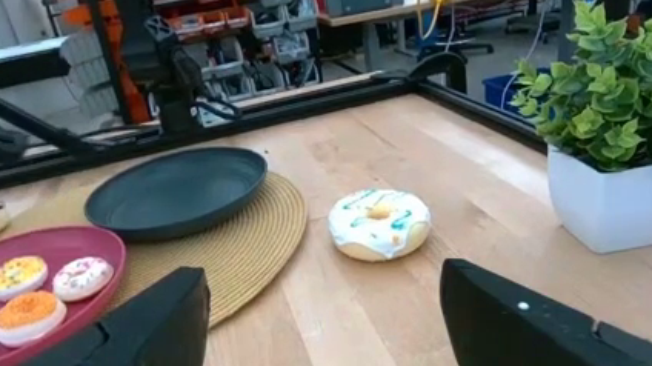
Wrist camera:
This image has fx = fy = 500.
(1) Which side of the image, left or right, is nearer to the plant?
Solution: right
(2) Sorting by position in the frame with the lowest in the image listed first, which of the white donut or the plant comes first?
Solution: the white donut
(3) After rotating the photo 90 degrees counterclockwise, is the white donut lower or higher than the plant?
Solution: lower
(4) A caption banner slides in from one edge of the photo. From which edge, top or bottom, must it come to cover the plant before the white donut?
Solution: top
